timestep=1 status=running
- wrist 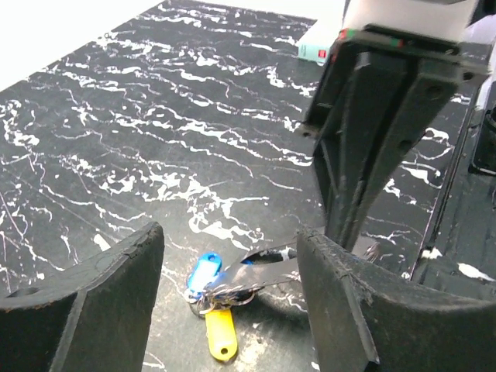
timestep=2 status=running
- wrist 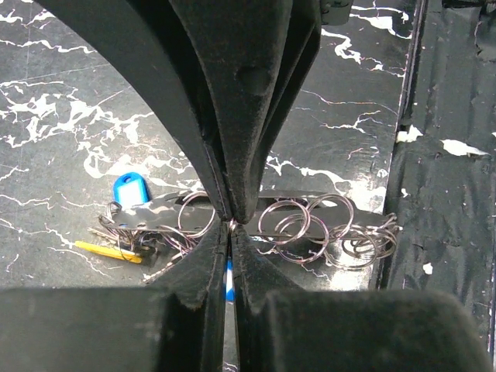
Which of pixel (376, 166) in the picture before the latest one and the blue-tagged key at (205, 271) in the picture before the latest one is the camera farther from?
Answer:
The blue-tagged key at (205, 271) in the picture before the latest one.
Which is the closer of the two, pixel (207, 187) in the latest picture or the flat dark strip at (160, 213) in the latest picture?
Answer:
Pixel (207, 187) in the latest picture.
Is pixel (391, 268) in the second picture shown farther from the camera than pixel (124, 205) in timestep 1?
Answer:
Nope.
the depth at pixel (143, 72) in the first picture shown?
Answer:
0.587 metres.
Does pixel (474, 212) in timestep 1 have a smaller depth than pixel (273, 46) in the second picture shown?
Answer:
Nope.
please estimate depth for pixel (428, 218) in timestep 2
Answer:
0.225 metres.
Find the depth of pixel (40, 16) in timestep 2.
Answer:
0.301 metres.
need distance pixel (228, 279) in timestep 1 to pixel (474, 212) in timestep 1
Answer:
0.263 metres.
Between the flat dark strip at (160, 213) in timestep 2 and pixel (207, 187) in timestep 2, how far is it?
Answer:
0.088 metres.
